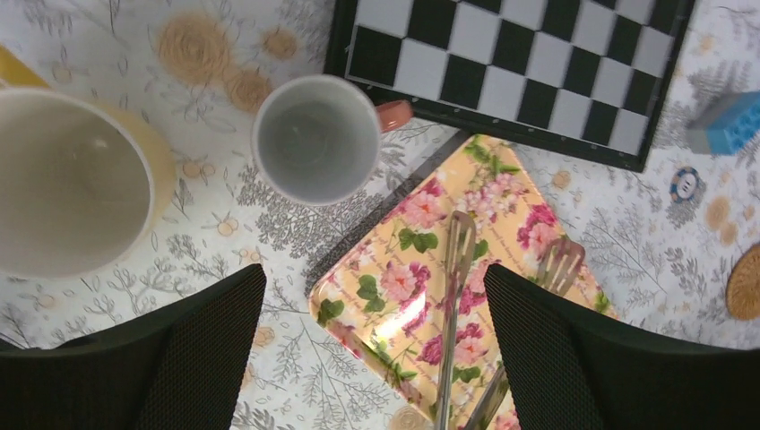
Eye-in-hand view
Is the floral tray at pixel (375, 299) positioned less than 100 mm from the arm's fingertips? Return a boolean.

false

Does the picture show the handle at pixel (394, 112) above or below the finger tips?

above

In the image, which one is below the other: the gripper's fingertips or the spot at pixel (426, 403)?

the spot at pixel (426, 403)

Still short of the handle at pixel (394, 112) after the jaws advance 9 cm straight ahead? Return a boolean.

true

